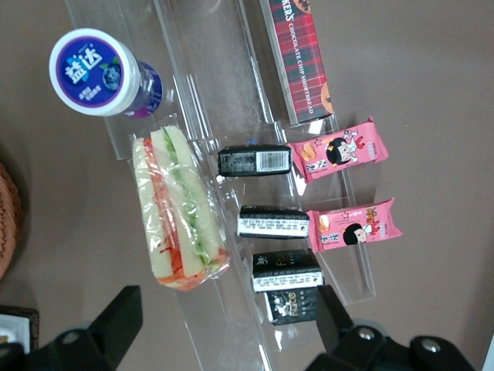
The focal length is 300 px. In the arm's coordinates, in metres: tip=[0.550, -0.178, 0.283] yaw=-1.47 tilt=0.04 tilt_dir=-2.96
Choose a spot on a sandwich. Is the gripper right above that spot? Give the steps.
Sandwich: pixel (179, 209)
Going straight down, the gripper lands at: (241, 213)
Error right in the picture ≈ -0.042 m
Error up in the picture ≈ 0.026 m
Picture right, in the arm's axes = (cos(yaw), sin(yaw)) = (cos(-1.47), sin(-1.47)) = (0.101, -0.995)
Picture up, in the arm's axes = (-sin(yaw), cos(yaw)) = (0.995, 0.101)
Move = error right × picture right + error up × picture up = -0.042 × (0.101, -0.995) + 0.026 × (0.995, 0.101) = (0.022, 0.044) m
Target = tip + move = (0.550, -0.178) + (0.022, 0.044) = (0.572, -0.134) m
Length of the move = √(0.022² + 0.044²) = 0.049 m
Lined up (within 0.02 m)? 0.049 ≥ 0.02, so no
